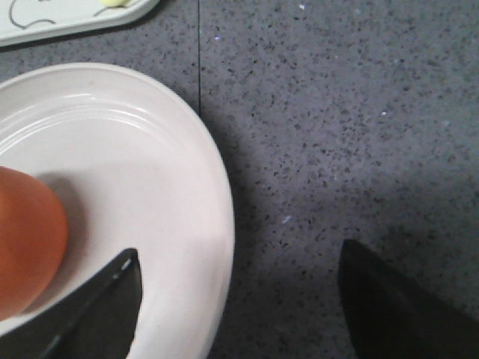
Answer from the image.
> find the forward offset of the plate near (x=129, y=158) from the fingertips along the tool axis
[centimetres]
Roughly 8.7 centimetres.
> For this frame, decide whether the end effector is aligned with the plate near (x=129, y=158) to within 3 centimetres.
Nope.
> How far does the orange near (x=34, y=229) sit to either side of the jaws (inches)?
Left 3.5 inches.
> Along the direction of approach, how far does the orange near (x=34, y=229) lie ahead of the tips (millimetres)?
Roughly 40 millimetres.
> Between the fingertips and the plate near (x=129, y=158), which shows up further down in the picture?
The fingertips.
